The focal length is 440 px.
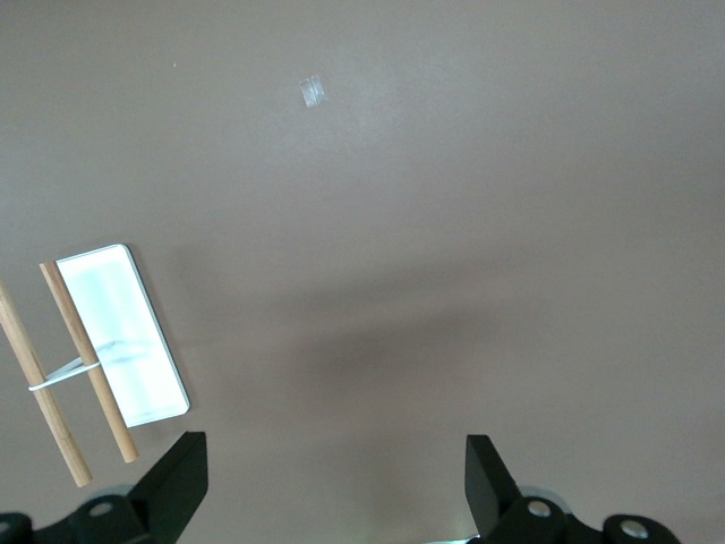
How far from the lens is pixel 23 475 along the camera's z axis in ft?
2.056

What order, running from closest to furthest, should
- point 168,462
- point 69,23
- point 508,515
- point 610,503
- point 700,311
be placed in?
point 508,515 < point 168,462 < point 69,23 < point 700,311 < point 610,503

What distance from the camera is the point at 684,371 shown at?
0.572 meters

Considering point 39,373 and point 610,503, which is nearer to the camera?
point 39,373

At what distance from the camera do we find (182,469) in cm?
13.0

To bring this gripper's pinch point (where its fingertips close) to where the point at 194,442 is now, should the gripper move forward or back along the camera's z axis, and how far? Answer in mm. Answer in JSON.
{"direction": "back", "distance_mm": 24}

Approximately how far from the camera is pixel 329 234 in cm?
54.0

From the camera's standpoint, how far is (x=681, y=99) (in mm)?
496

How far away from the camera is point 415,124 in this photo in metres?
0.509

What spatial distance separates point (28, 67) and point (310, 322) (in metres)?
0.442

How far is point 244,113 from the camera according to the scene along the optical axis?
0.510m

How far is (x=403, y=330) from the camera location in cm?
56.7

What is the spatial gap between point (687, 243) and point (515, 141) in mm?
249

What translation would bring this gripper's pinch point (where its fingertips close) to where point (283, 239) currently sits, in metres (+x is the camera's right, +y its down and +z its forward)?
(-0.091, -0.108, 0.378)

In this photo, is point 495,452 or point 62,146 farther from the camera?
point 62,146

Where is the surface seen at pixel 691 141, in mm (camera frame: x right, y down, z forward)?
(379, -158, 506)

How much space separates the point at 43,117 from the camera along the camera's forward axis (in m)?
0.515

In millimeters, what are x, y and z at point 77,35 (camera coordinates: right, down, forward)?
(-328, -274, 495)

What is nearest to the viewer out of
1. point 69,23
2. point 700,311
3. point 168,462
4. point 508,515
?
point 508,515

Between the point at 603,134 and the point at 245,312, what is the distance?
1.587 feet

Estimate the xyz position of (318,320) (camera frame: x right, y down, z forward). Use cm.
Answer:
(-6.1, 5.6, 56.5)

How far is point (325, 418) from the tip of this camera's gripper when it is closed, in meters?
0.455

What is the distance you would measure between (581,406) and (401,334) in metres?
0.264

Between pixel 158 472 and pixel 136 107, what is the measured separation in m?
0.510

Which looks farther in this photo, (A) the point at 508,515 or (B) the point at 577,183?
(B) the point at 577,183

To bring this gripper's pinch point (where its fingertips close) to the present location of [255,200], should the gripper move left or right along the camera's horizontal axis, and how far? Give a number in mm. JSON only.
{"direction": "left", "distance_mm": 124}

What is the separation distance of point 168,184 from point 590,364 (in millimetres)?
583
